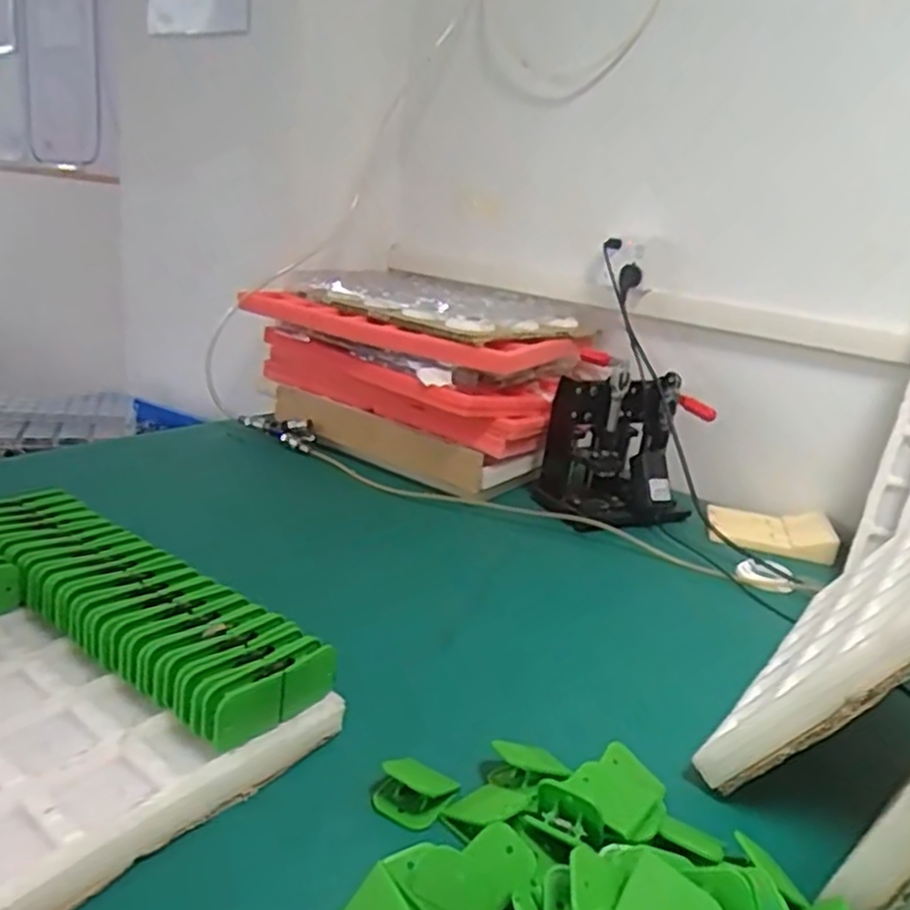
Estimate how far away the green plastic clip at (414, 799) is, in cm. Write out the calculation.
Endpoints: (381, 765), (450, 800)
True span ≈ 5.6 cm
Apparent span = √((450 − 381)² + (800 − 765)²) = 77 px
Focal length ≈ 770 px
Distance from the camera = focal length × true span / apparent span = 770 × 5.6 / 77 = 56.0 cm
